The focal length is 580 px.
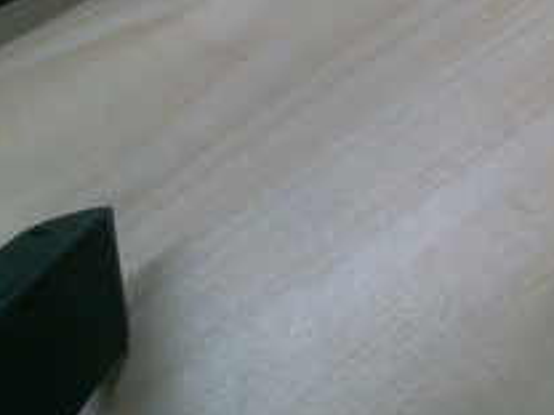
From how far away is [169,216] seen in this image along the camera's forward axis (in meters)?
0.129

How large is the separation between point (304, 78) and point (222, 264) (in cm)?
5.3

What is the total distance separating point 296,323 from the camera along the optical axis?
12.1cm

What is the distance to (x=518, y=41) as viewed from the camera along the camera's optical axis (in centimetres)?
14.8

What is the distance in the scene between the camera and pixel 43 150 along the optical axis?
0.486 ft

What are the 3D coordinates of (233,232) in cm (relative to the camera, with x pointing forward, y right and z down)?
(13.2, -0.9, 0.6)

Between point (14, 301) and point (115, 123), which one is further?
point (115, 123)

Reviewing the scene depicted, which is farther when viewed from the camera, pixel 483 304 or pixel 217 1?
pixel 217 1

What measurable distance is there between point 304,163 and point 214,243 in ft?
0.093

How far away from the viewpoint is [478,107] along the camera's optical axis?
140 millimetres

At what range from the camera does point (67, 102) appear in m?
0.154

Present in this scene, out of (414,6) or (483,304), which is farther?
(414,6)

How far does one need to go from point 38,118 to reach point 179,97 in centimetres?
3.6

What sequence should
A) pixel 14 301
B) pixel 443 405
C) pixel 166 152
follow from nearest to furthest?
1. pixel 14 301
2. pixel 443 405
3. pixel 166 152

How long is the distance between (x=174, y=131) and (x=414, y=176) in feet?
0.196

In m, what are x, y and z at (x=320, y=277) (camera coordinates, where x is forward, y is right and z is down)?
(0.125, 0.010, 0.015)

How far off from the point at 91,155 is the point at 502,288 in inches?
3.96

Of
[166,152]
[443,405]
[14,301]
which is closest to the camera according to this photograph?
[14,301]

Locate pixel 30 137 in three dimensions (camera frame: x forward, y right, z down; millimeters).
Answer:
(150, -61, -18)

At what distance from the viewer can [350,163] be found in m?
0.137

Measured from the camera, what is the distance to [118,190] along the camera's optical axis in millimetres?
132

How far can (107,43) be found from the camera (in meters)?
0.162
